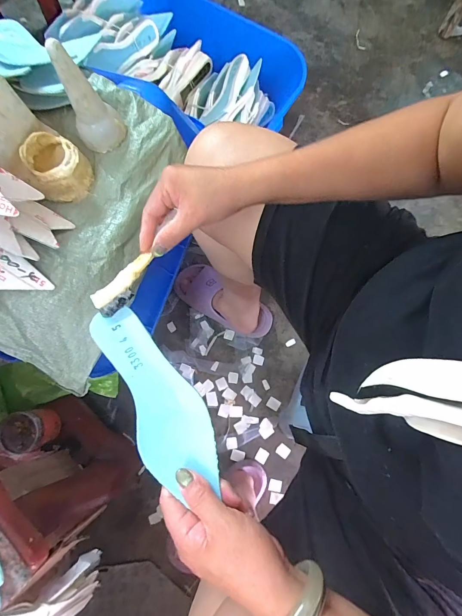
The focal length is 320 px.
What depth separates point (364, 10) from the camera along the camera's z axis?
1077 millimetres

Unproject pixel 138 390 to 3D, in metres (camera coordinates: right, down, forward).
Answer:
(-0.095, 0.085, 0.329)

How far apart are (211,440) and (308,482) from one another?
0.546 feet

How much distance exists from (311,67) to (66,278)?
108.0 centimetres

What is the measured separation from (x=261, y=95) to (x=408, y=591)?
100.1cm

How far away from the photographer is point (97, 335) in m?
0.351

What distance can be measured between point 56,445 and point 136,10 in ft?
3.673

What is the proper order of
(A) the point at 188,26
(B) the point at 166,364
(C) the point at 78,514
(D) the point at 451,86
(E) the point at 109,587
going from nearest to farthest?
(B) the point at 166,364 → (C) the point at 78,514 → (E) the point at 109,587 → (A) the point at 188,26 → (D) the point at 451,86

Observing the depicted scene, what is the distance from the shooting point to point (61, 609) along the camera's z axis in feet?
1.166

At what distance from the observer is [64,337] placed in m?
0.473

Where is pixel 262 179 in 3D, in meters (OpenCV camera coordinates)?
(0.031, -0.127, 0.316)

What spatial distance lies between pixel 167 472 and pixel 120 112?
1.749ft

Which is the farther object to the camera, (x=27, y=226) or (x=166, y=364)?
(x=27, y=226)

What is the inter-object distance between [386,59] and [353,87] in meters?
0.148

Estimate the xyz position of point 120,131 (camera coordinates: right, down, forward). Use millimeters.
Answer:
(-171, -272, 493)

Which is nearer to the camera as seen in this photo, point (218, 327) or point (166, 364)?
point (166, 364)

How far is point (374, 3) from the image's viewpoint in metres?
1.078

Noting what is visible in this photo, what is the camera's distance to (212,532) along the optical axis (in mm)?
259

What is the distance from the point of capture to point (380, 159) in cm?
31.4

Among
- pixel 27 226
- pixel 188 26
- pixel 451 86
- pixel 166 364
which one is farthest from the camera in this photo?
pixel 451 86

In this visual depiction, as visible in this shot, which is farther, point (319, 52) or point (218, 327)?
point (319, 52)

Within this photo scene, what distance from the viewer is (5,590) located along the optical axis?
12.31 inches

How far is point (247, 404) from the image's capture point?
0.804 m
